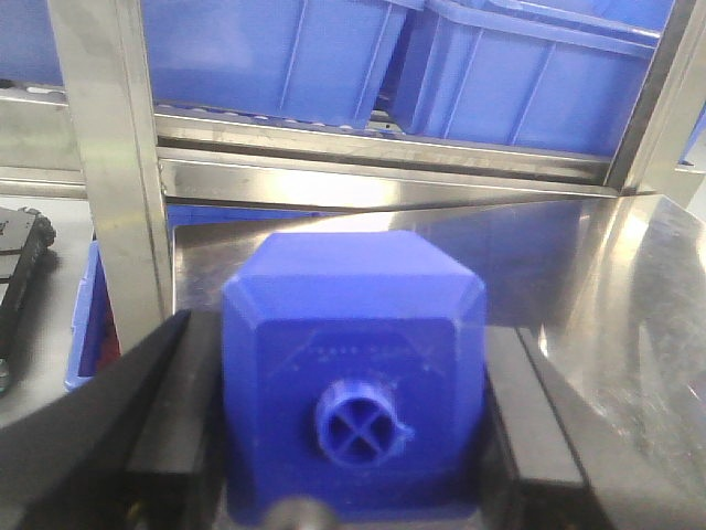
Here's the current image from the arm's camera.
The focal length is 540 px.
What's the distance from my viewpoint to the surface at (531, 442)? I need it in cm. 7.7 cm
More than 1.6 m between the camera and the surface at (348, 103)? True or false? False
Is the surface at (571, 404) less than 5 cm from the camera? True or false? False
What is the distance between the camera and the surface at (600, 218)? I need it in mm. 629 mm
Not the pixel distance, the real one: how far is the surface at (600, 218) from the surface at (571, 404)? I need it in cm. 60.6 cm
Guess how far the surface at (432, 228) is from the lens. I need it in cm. 57.3 cm
